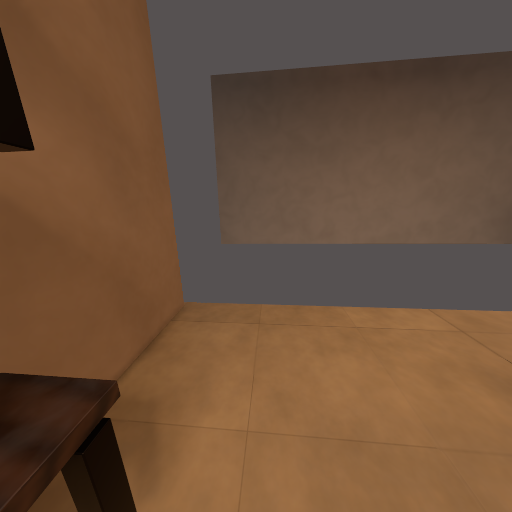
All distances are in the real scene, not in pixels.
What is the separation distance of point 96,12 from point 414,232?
4.646m

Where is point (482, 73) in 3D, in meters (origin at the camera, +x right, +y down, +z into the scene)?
(3.521, -2.837, 2.895)

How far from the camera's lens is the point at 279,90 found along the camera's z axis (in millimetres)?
3176

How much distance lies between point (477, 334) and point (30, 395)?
5.907ft

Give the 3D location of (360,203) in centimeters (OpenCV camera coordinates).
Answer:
(197.1, -99.0, 351.2)

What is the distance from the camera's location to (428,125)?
10.236ft

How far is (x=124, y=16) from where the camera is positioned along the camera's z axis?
851 millimetres

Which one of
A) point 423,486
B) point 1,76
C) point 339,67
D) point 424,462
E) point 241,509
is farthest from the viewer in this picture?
point 339,67

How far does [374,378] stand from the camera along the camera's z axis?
809 millimetres

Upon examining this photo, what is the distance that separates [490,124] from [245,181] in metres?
4.136

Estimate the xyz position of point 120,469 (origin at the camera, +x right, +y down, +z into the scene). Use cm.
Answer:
(-19.8, 31.2, 27.2)

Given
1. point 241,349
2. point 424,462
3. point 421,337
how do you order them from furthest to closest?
point 421,337, point 241,349, point 424,462

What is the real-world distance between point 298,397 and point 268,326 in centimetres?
46.4

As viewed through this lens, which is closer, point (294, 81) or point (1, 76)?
point (1, 76)

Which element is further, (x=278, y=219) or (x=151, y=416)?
(x=278, y=219)

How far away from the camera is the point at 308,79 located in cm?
310.3

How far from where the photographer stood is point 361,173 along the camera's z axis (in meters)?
3.385

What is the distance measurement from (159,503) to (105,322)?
0.591 meters

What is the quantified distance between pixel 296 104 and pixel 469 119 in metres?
2.831

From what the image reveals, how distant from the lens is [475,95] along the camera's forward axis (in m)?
2.969

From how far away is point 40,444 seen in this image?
0.665ft

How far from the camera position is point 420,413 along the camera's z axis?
0.670m

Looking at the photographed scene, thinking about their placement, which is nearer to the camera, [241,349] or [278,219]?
[241,349]
